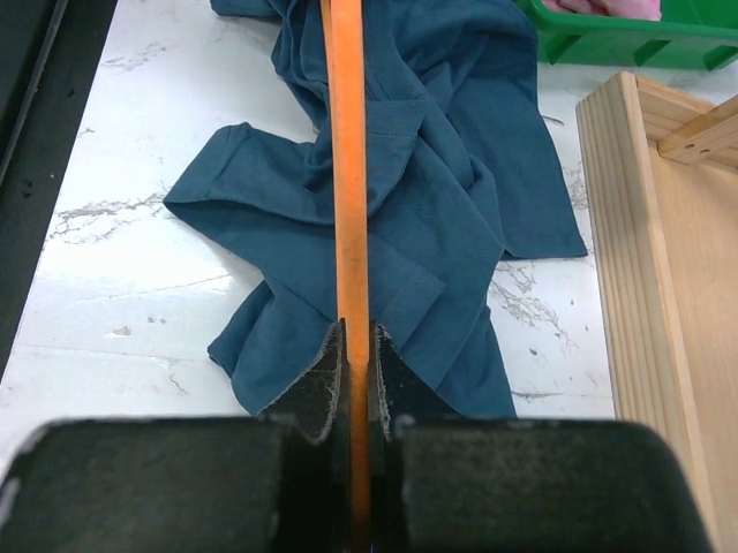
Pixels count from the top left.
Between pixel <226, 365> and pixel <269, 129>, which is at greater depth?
Pixel <269, 129>.
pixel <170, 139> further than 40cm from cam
No.
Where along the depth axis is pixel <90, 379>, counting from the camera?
22.8cm.
